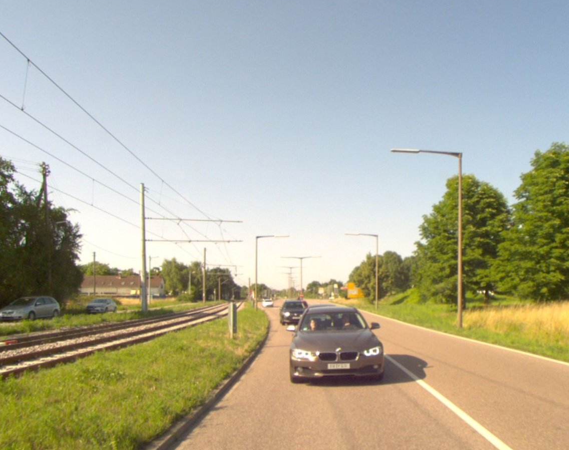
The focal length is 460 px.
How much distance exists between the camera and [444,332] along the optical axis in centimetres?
2054

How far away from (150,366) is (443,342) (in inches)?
452

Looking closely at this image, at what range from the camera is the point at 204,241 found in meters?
36.6

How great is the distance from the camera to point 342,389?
27.0 feet

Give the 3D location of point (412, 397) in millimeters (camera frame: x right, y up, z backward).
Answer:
(2226, -2921, -7282)

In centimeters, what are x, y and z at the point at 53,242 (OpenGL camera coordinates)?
(-1753, -160, -3724)

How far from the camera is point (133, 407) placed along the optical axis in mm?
6111

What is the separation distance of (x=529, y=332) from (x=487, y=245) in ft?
63.0

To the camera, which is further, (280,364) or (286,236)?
(286,236)

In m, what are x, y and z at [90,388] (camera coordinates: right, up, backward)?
(-2.89, -2.46, -6.81)

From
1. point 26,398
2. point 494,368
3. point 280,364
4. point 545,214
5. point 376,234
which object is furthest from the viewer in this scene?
point 376,234

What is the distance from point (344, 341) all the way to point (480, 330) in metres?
13.9

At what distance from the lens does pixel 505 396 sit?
7.08m

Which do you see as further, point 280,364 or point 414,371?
point 280,364

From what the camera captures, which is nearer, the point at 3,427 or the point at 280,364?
the point at 3,427

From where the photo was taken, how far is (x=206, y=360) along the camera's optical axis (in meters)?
10.4

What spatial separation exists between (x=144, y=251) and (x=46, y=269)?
7031mm

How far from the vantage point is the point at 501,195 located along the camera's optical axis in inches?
1557

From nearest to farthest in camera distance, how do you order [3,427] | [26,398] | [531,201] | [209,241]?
[3,427] < [26,398] < [531,201] < [209,241]

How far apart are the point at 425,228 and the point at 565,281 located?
10.9 meters

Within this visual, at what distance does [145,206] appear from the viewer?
36897mm

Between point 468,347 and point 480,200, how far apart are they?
76.8ft

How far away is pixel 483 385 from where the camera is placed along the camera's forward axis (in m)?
8.10
